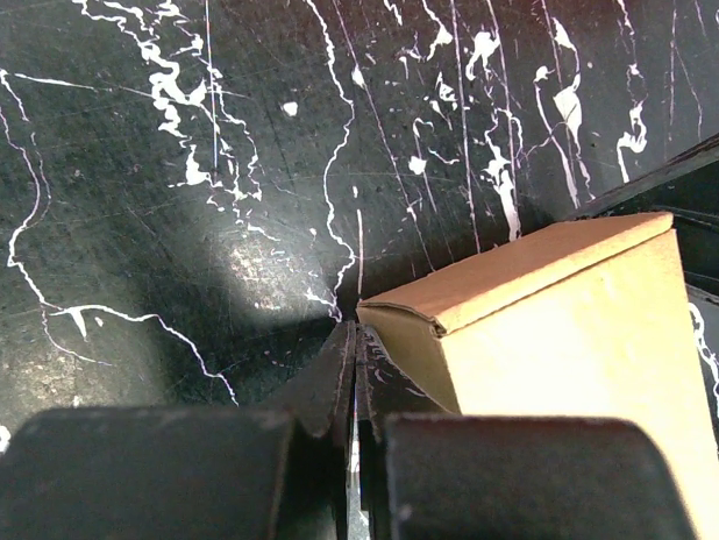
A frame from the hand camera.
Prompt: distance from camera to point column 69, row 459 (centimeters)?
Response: 3.2 cm

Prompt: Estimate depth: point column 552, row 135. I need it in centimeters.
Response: 18.9 cm

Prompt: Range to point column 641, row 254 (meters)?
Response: 0.136 m

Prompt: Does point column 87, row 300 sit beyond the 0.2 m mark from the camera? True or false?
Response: false

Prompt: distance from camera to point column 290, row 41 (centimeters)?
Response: 14.4 cm

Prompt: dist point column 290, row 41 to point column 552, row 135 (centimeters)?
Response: 11.3 cm

